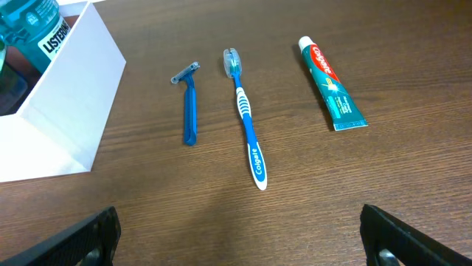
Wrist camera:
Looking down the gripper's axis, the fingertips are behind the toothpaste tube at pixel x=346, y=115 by one hundred fifty-eight millimetres.
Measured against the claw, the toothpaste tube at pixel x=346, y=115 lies right.
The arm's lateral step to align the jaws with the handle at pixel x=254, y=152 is twenty millimetres right.
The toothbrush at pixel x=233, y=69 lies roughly two hundred forty millimetres from the fingertips.
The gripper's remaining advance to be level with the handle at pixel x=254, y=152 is one hundred thirty-four millimetres.
